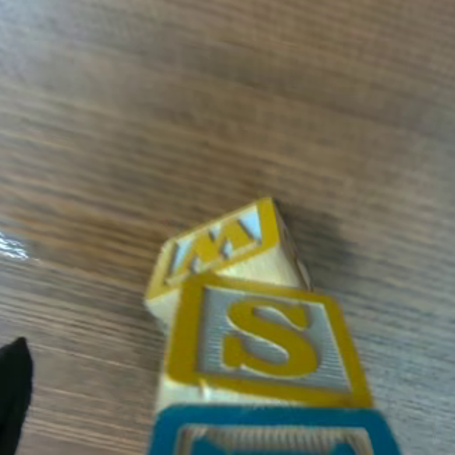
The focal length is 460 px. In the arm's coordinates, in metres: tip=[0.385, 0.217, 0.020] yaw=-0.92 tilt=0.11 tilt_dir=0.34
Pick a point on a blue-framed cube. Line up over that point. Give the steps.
Blue-framed cube: at (268, 433)
Where the gripper would land: (245, 296)
Gap right in the picture ≈ 0.001 m
Gap up in the picture ≈ 0.017 m, ignoring height (the point only appears below the landing spot because of the viewpoint)
Picture right, in the arm's axes = (cos(yaw), sin(yaw)) = (cos(-0.92), sin(-0.92)) = (0.606, -0.796)
Picture up, in the arm's axes = (-sin(yaw), cos(yaw)) = (0.796, 0.606)
Move = gap right * picture right + gap up * picture up = 0.001 * (0.606, -0.796) + 0.017 * (0.796, 0.606) = (0.014, 0.010) m
Goal = tip + move = (0.385, 0.217) + (0.014, 0.010) = (0.399, 0.227) m
Distance to move = sqrt(0.014^2 + 0.010^2) = 0.017 m
Lined up to begin with (within 0.02 m)? 0.017 < 0.02, so yes
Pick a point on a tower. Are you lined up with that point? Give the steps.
Tower: at (256, 343)
Where the gripper would land: (245, 296)
Gap right in the picture ≈ 0.001 m
Gap up in the picture ≈ 0.019 m, ignoring height (the point only appears below the landing spot because of the viewpoint)
Picture right, in the arm's axes = (cos(yaw), sin(yaw)) = (cos(-0.92), sin(-0.92)) = (0.606, -0.796)
Picture up, in the arm's axes = (-sin(yaw), cos(yaw)) = (0.796, 0.606)
Move = gap right * picture right + gap up * picture up = 0.001 * (0.606, -0.796) + 0.019 * (0.796, 0.606) = (0.016, 0.011) m
Goal = tip + move = (0.385, 0.217) + (0.016, 0.011) = (0.401, 0.228) m
Distance to move = sqrt(0.016^2 + 0.011^2) = 0.019 m
Lined up (within 0.02 m)? 0.019 < 0.02, so yes
